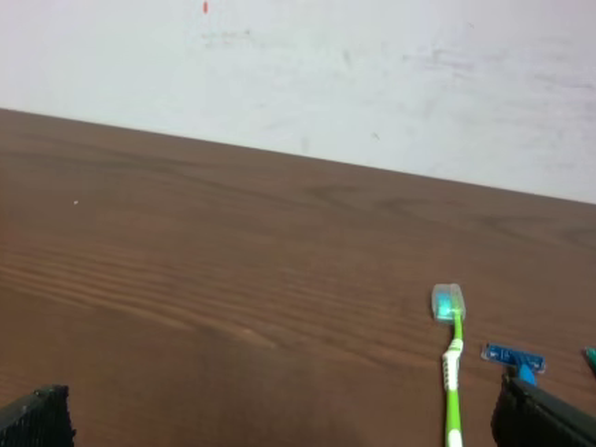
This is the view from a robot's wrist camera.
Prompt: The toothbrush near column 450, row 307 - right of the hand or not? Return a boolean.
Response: True

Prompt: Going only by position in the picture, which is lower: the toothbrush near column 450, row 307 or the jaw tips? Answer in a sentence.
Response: The jaw tips are lower in the picture.

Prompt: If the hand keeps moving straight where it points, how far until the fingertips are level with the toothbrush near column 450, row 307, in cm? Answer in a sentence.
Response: The approach-axis offset between the TCP and the toothbrush near column 450, row 307 is 22.8 centimetres.

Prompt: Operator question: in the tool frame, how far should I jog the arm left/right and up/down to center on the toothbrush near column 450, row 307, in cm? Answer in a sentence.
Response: The in-plane displacement from the gripper axis to the toothbrush near column 450, row 307 amounts to 14.0 centimetres to the right and 12.7 centimetres down.

